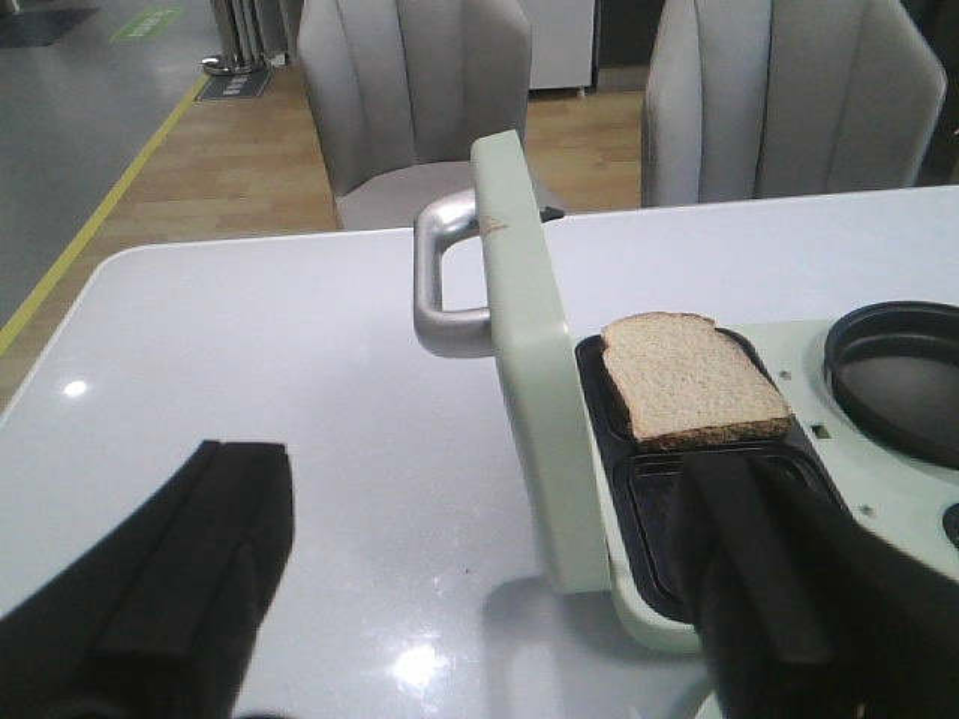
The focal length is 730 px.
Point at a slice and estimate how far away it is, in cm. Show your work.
Location: (691, 388)
Opposite edges: (616, 387), (758, 368)
Apparent size = √((758 − 616)² + (387 − 368)²) = 143 px
Physical size ≈ 10.2 cm
Distance from the camera = focal length × physical size / apparent size = 730 × 10.2 / 143 = 52.1 cm
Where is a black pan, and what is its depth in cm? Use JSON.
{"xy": [890, 351], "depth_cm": 55.7}
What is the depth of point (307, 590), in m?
0.48
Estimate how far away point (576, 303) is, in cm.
72.4
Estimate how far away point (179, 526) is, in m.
0.09
